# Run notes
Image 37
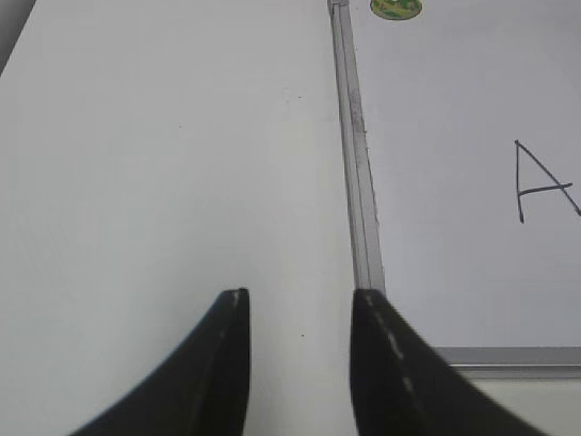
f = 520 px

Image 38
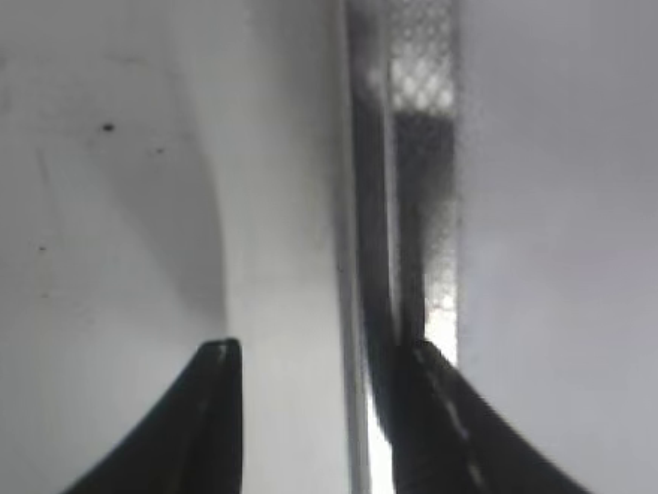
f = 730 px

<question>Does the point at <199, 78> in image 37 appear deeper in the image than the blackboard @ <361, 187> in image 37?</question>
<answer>Yep</answer>
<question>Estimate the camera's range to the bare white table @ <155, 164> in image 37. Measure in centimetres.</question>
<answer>Around 45.7 centimeters.</answer>
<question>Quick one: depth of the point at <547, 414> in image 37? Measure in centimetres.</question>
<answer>The camera is 33.3 centimeters from the point at <547, 414> in image 37.</answer>
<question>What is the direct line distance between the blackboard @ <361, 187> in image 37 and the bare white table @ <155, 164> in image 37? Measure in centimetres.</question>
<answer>Straight line: 18.1 centimeters.</answer>
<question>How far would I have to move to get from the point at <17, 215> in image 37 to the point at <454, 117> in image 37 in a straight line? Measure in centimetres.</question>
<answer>Roughly 38.6 centimeters.</answer>
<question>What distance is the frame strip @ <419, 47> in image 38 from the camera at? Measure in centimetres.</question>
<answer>The depth is 10.9 centimeters.</answer>
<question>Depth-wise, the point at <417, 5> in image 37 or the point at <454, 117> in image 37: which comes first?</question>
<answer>the point at <454, 117> in image 37</answer>
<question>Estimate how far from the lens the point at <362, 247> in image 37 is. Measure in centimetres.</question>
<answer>Maybe 40.1 centimeters.</answer>
